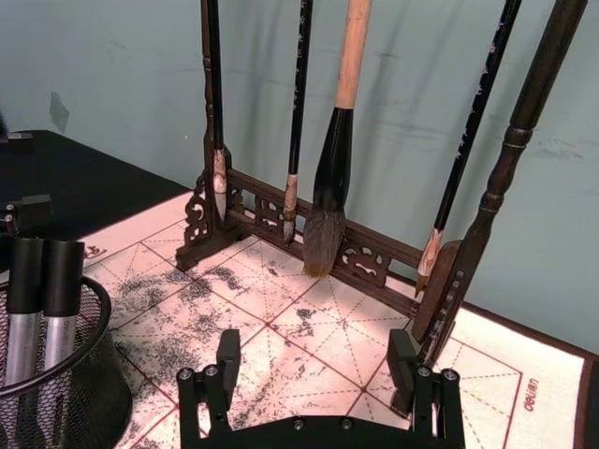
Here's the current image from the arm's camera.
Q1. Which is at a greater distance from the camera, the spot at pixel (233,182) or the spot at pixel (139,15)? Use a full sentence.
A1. Depth comparison of the spot at pixel (233,182) and the spot at pixel (139,15): the farther is the spot at pixel (139,15).

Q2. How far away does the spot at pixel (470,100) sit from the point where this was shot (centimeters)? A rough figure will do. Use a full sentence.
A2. From the lens, the spot at pixel (470,100) is about 31 cm away.

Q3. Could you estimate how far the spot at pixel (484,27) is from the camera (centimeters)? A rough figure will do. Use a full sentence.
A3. The depth of the spot at pixel (484,27) is 29 cm.

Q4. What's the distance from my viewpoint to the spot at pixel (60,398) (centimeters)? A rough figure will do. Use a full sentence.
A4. The distance from the camera to the spot at pixel (60,398) comes out to 19 cm.

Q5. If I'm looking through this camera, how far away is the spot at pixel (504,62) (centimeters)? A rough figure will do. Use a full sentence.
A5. The z-distance from the camera to the spot at pixel (504,62) is 29 cm.

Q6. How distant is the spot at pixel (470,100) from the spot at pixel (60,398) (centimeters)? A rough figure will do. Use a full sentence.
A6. The 3D distance between the spot at pixel (60,398) and the spot at pixel (470,100) comes to 36 cm.

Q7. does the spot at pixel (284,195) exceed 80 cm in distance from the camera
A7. no

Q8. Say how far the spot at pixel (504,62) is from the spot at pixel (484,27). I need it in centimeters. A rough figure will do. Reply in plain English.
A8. Straight-line distance, the spot at pixel (504,62) to the spot at pixel (484,27): 3 cm.

